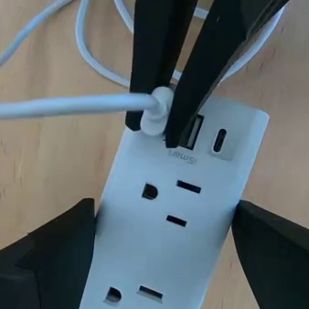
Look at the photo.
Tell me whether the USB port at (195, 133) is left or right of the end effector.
Looks like right.
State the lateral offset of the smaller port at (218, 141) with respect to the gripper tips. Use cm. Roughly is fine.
2 cm right, approximately.
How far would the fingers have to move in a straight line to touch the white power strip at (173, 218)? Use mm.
Around 7 mm, I'd say.
